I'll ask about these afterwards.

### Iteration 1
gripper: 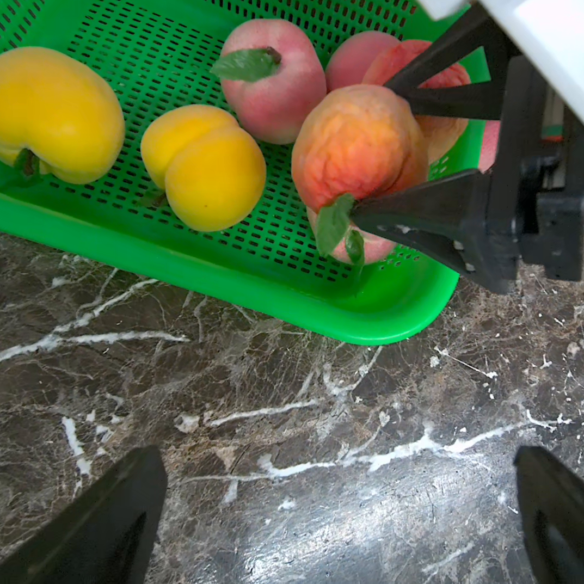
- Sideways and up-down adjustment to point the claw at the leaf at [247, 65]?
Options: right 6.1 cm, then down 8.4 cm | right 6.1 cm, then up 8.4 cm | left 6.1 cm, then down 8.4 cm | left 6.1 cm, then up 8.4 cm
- left 6.1 cm, then up 8.4 cm

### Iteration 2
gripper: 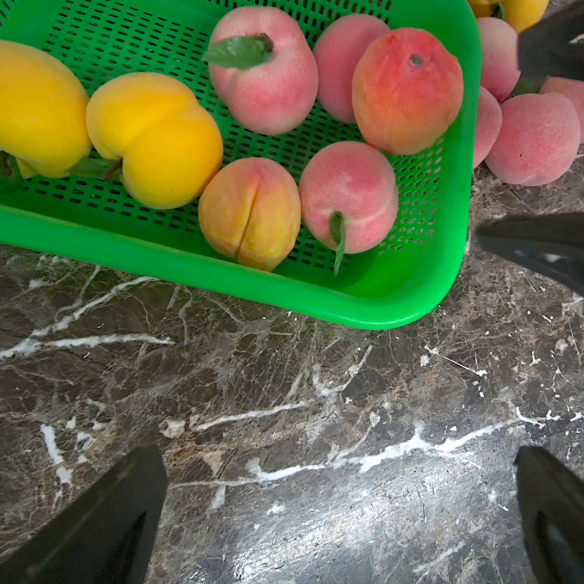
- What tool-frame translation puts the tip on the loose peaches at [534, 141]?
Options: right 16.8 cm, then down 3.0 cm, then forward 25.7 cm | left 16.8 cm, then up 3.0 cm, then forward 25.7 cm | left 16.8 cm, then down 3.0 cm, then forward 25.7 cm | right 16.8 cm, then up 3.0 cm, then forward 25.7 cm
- right 16.8 cm, then up 3.0 cm, then forward 25.7 cm

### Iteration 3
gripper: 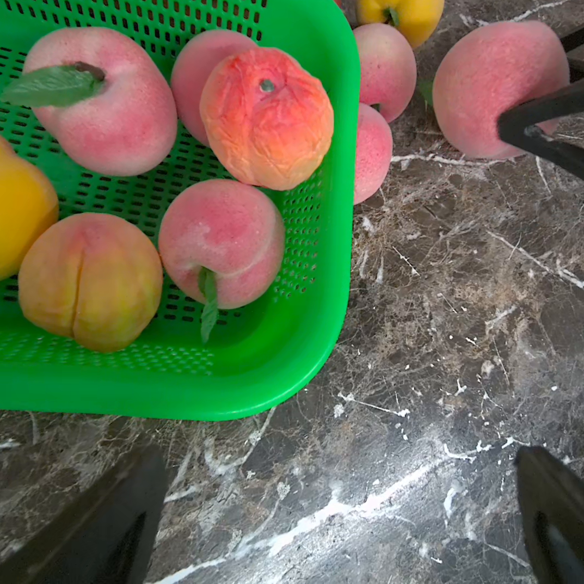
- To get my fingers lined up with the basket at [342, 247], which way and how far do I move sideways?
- right 0.3 cm
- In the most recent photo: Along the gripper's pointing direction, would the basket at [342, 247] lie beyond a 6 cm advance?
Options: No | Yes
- Yes
